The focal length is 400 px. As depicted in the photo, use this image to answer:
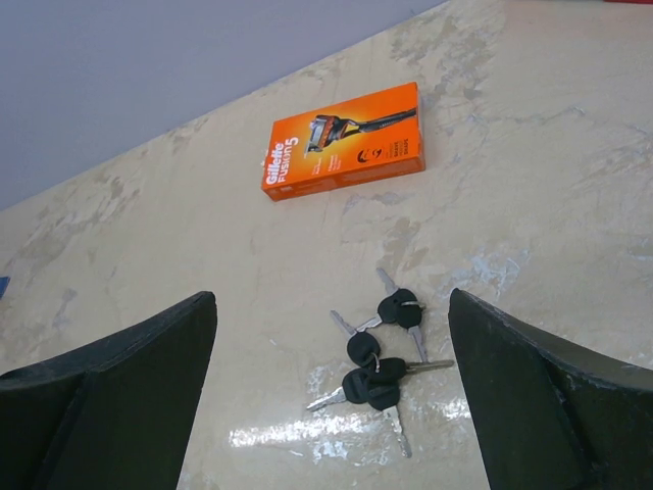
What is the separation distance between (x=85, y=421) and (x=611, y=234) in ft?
1.118

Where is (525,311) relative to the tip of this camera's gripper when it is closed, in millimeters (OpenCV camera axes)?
(144, 27, 149)

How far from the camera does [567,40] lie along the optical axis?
388 mm

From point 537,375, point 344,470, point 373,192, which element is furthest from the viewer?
point 373,192

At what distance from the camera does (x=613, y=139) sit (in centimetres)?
32.7

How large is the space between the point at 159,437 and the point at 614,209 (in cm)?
33.7

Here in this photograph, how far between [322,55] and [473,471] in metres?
0.506

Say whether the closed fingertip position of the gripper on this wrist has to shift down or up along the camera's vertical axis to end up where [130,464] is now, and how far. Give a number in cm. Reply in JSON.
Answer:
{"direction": "down", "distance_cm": 2.9}

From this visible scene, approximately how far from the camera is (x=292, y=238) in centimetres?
42.4

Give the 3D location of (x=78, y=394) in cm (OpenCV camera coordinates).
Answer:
(-4.5, 2.5, 7.0)

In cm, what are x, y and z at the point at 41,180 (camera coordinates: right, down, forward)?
(-52.0, -12.6, 70.3)

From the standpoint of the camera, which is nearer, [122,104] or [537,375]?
[537,375]

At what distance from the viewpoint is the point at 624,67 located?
35.0 centimetres

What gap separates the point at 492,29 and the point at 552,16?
0.058m

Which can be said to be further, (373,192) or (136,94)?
(136,94)

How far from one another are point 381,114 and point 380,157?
5.6 cm

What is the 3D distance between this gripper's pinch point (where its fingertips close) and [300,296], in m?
0.243

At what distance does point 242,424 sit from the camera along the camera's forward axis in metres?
0.355

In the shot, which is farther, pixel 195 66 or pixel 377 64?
pixel 195 66

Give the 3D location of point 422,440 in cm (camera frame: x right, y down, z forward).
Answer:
(6.4, 13.7, 29.0)

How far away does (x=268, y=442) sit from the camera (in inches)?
13.28

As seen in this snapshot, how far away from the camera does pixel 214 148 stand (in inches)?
21.83

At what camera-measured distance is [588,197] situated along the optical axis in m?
0.315

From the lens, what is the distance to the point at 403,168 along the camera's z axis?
0.391m

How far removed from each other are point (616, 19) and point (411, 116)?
210mm

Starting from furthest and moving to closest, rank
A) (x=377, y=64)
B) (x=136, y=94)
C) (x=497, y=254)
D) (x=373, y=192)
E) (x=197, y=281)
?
(x=136, y=94) > (x=377, y=64) > (x=197, y=281) > (x=373, y=192) > (x=497, y=254)

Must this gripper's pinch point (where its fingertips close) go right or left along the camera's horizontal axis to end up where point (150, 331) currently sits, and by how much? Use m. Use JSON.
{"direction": "left", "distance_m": 0.045}
